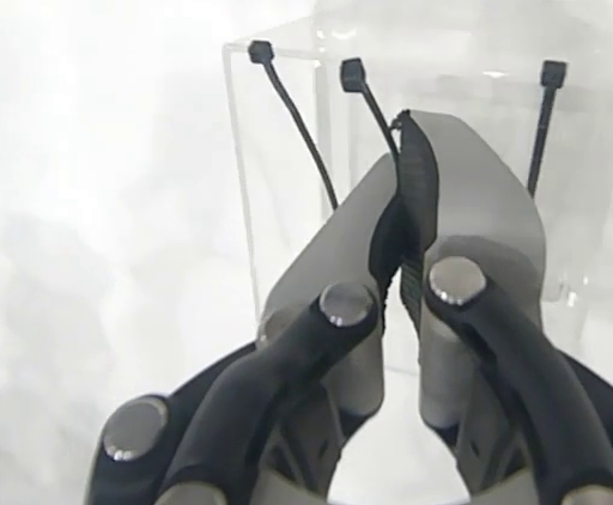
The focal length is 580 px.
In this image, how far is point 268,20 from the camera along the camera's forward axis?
160 millimetres

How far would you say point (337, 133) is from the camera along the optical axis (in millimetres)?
172

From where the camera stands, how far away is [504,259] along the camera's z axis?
9.0cm

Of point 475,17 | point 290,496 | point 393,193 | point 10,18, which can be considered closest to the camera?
point 290,496

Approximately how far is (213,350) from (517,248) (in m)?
0.191

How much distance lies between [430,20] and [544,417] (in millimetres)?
110

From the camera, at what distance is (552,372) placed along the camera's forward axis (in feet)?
0.238

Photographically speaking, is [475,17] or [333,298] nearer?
[333,298]

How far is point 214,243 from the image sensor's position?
22.5cm

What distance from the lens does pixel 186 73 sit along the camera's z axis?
0.184m

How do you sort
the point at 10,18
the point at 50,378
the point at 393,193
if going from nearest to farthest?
the point at 393,193 → the point at 10,18 → the point at 50,378

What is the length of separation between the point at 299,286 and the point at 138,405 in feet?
0.095

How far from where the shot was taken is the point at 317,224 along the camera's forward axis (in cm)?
19.7

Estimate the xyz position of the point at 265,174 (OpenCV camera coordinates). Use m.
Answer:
(-0.011, -0.028, 0.194)

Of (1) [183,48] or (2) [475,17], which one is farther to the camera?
(1) [183,48]

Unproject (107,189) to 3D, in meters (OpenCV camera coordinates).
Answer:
(-0.075, -0.027, 0.232)

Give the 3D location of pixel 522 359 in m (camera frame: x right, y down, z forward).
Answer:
(0.031, 0.015, 0.075)

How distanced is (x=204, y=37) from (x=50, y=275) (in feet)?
0.516

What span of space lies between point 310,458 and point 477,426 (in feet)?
0.084

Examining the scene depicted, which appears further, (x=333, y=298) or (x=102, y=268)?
(x=102, y=268)

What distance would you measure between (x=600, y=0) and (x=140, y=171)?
17.0 centimetres

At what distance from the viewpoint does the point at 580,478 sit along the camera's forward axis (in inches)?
2.43

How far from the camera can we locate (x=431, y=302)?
0.086 metres
